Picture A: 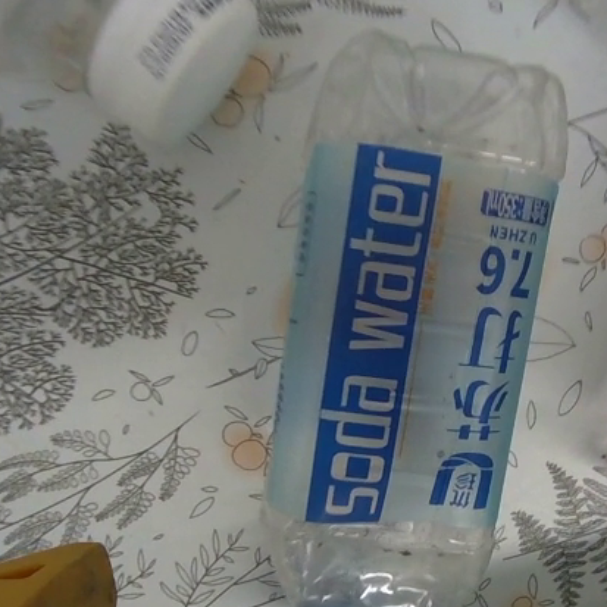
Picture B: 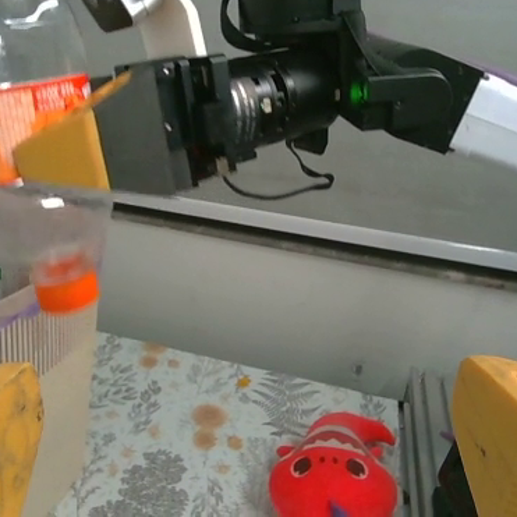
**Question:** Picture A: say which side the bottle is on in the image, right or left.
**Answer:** right

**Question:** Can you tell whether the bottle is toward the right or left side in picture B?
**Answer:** left

